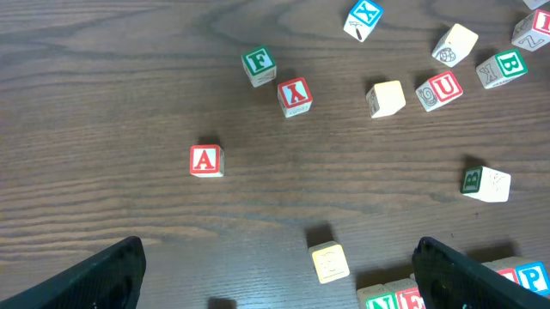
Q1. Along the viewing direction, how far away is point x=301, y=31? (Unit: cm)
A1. I'd say 35.3 centimetres.

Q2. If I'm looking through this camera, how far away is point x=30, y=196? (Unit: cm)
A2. Maybe 31.0 centimetres.

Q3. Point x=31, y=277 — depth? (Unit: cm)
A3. About 29.4 centimetres.

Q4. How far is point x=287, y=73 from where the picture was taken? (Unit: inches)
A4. Roughly 13.5 inches from the viewpoint.

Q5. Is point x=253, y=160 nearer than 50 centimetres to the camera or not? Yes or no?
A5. yes

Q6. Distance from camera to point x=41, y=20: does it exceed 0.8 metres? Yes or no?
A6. no

